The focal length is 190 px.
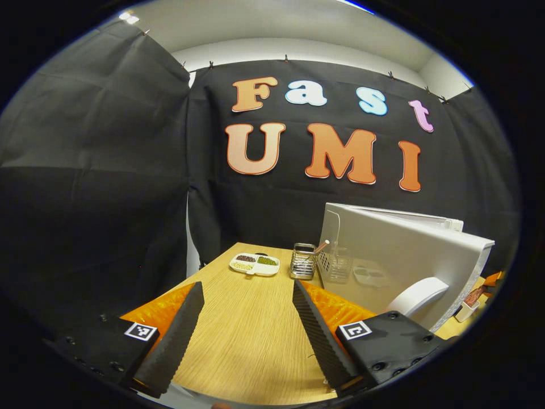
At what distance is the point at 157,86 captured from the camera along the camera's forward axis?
60.6cm

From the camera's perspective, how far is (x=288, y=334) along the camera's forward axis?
24.6 centimetres

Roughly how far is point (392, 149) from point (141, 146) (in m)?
1.220

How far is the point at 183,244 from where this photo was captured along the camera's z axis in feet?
3.010

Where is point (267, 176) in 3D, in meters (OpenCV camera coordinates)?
(-0.025, -0.158, 0.908)

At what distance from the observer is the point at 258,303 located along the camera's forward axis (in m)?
0.350

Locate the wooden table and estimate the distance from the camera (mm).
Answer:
(245, 318), 283 mm

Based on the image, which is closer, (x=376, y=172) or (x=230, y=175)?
(x=376, y=172)

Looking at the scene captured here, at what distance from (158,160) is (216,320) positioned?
783 mm

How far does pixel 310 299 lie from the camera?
0.112 meters

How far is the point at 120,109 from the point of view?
430 mm

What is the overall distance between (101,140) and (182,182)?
0.537 meters

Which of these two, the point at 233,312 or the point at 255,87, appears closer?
the point at 233,312

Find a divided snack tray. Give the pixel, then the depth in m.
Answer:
[254,264], 0.555 m

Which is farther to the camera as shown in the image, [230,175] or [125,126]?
[230,175]

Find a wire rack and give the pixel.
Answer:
[303,262]

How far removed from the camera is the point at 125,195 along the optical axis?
1.708 feet

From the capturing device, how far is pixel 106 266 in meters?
0.419

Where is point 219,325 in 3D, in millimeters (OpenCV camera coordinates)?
(-82, 244, 244)

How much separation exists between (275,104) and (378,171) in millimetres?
687
